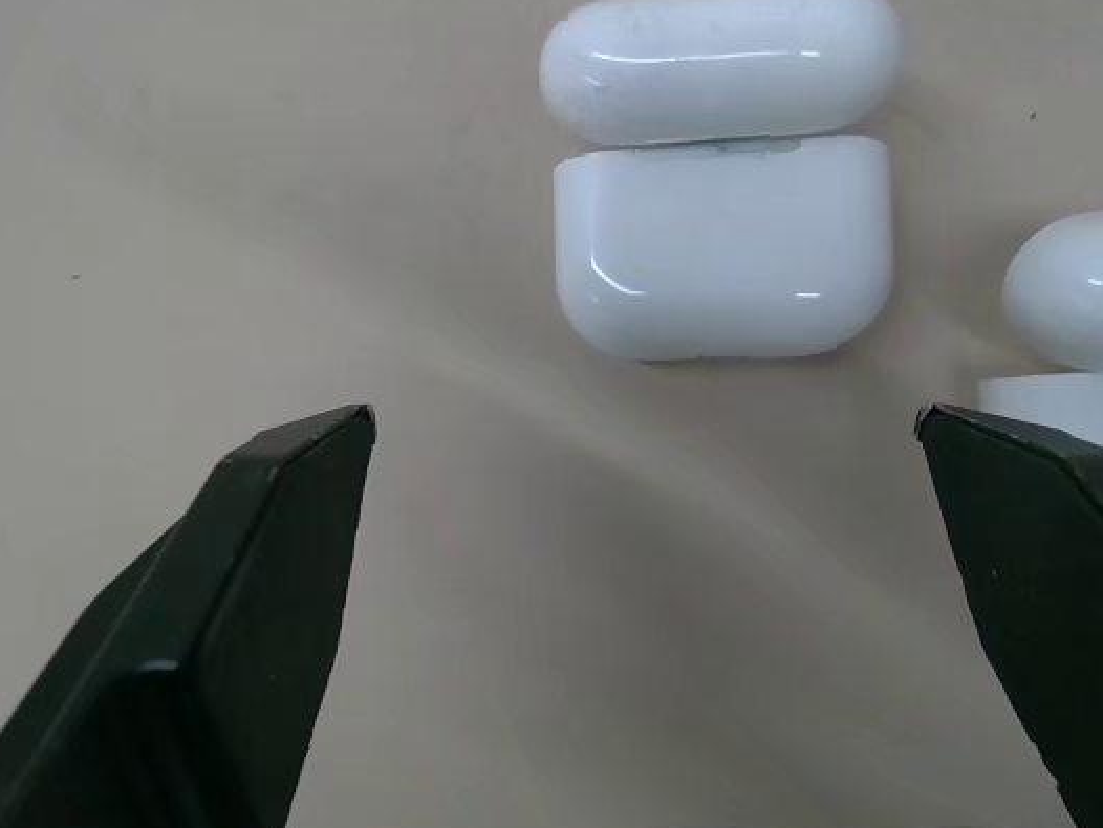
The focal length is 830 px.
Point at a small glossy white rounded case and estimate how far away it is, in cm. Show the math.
Location: (732, 248)
Edges: (557, 260), (890, 242)
Apparent size = sqrt((890 - 557)^2 + (260 - 242)^2) = 333 px
Physical size ≈ 4.5 cm
Distance = focal length * physical size / apparent size = 830 * 4.5 / 333 = 11.2 cm
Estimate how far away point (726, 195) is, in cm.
11.1
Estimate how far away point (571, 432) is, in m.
0.127
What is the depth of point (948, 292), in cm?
12.0
